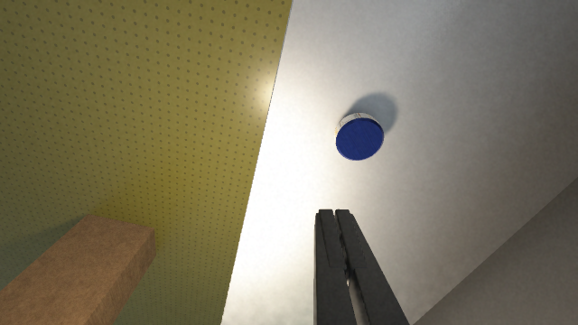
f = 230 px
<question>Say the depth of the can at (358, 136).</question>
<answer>approximately 41 cm</answer>
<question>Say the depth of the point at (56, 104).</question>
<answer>approximately 137 cm</answer>
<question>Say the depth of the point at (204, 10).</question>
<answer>approximately 110 cm</answer>
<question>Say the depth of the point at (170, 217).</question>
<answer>approximately 181 cm</answer>
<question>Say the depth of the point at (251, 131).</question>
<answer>approximately 140 cm</answer>
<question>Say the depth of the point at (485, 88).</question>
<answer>approximately 39 cm</answer>
